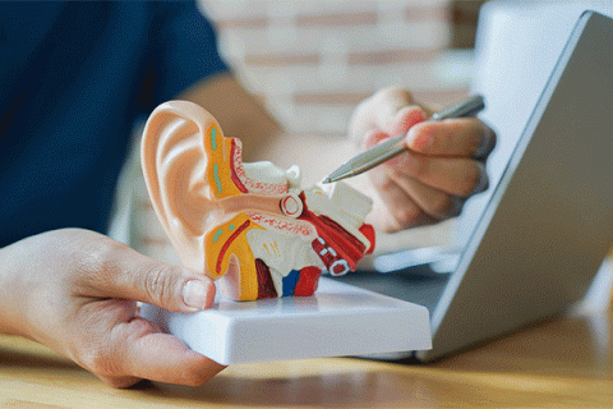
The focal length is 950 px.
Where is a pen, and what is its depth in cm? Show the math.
Location: (397, 142)
Edges: (323, 182), (482, 97)
Size in the image = sqrt((482 - 323)^2 + (182 - 97)^2) = 180 px
Actual size: about 10.5 cm
Distance = focal length * actual size / size in the image = 950 * 10.5 / 180 = 55.4 cm
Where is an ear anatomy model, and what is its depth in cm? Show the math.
Location: (248, 211)
Edges: (143, 147), (353, 270)
Size in the image = sqrt((353 - 143)^2 + (270 - 147)^2) = 243 px
Actual size: about 12.4 cm
Distance = focal length * actual size / size in the image = 950 * 12.4 / 243 = 48.5 cm
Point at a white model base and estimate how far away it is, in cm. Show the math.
Location: (300, 326)
Edges: (147, 318), (428, 321)
Size in the image = sqrt((428 - 147)^2 + (321 - 318)^2) = 281 px
Actual size: about 13.4 cm
Distance = focal length * actual size / size in the image = 950 * 13.4 / 281 = 45.3 cm
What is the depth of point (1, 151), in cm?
70.8
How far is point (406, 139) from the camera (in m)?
0.568
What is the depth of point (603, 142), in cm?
57.7
